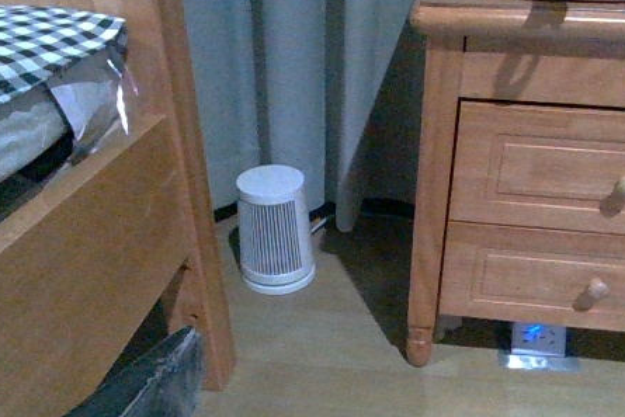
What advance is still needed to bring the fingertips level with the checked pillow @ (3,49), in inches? Approximately 12.6 in.
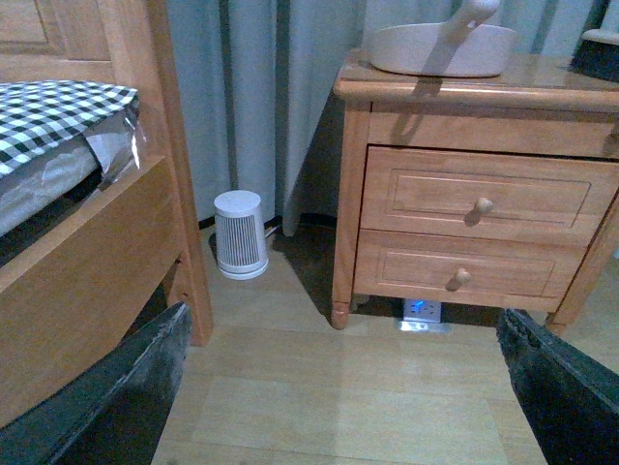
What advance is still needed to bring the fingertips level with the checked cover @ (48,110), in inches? Approximately 12.4 in.
